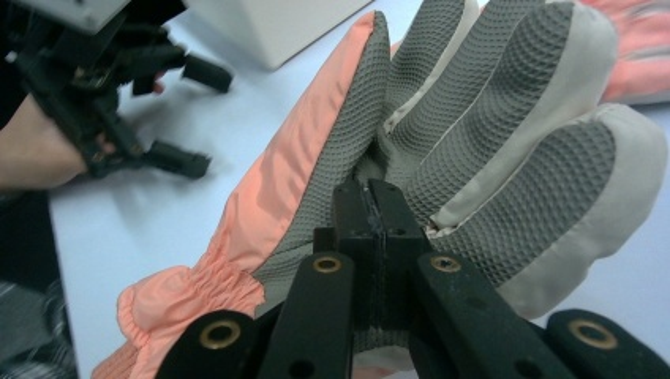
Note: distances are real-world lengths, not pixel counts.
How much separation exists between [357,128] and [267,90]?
201 mm

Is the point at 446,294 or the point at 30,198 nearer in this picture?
the point at 446,294

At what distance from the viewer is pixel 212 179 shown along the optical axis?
0.845 ft

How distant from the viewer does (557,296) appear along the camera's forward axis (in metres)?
0.082

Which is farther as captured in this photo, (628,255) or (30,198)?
(30,198)

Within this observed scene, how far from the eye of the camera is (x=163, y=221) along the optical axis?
0.811 feet

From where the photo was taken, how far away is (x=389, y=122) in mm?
135

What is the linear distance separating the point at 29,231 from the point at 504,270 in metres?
0.382

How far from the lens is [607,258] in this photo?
0.162 m

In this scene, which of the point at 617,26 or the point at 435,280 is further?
the point at 617,26

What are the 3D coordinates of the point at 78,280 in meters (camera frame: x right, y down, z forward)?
(-0.179, 0.064, 0.238)

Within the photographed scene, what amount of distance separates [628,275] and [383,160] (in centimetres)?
12.7

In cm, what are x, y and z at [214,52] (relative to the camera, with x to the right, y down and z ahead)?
(-12.2, -13.8, 34.7)

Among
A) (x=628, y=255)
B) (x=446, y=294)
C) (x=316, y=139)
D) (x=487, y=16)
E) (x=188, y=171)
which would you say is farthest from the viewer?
(x=188, y=171)

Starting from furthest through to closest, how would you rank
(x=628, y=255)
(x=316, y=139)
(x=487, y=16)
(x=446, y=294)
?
(x=628, y=255) → (x=316, y=139) → (x=487, y=16) → (x=446, y=294)

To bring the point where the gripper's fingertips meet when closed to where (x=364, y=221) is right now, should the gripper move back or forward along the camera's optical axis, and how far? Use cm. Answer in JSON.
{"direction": "back", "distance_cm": 2.9}

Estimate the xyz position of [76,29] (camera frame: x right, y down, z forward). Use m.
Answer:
(-0.155, -0.096, 0.205)

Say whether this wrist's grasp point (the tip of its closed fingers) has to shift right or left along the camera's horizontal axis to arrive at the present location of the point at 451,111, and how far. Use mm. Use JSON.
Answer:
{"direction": "right", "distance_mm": 28}

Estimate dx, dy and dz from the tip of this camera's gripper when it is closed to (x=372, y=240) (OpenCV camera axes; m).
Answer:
(0.000, 0.005, -0.035)

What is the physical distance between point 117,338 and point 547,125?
0.806 ft

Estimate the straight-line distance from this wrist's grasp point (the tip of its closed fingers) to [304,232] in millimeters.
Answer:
28

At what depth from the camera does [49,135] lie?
24.4 centimetres

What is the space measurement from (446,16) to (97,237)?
27.4cm

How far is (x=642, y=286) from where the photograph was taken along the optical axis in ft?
0.500

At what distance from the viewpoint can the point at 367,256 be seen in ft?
0.255

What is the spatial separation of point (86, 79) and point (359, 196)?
0.743ft

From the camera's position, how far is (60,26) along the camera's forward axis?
0.673ft
